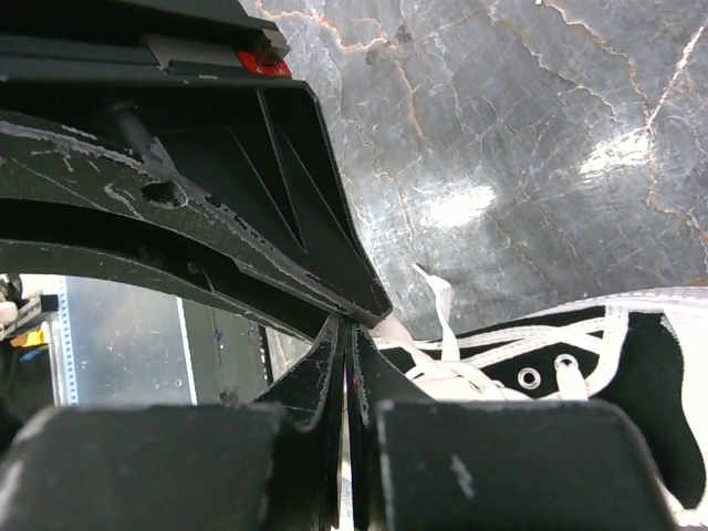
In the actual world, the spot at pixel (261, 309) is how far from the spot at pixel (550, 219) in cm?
16.1

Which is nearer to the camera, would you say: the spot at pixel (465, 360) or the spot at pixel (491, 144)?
spot at pixel (465, 360)

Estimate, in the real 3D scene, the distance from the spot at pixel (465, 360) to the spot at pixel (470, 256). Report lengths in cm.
8.1

